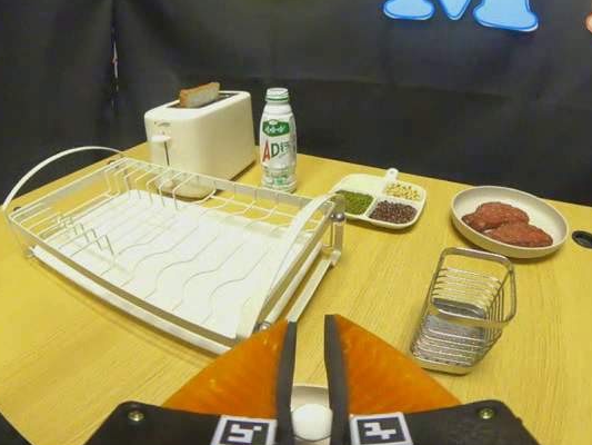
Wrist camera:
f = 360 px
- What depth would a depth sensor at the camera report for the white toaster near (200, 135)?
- 53.3 centimetres
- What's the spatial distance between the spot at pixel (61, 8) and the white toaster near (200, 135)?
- 72.6 centimetres
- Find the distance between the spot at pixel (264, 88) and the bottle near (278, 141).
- 35.1 centimetres
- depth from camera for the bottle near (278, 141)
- 56.4 centimetres
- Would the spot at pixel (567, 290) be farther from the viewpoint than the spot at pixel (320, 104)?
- No
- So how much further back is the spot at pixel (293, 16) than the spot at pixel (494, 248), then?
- 25.6 centimetres
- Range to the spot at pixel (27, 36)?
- 63.9 centimetres
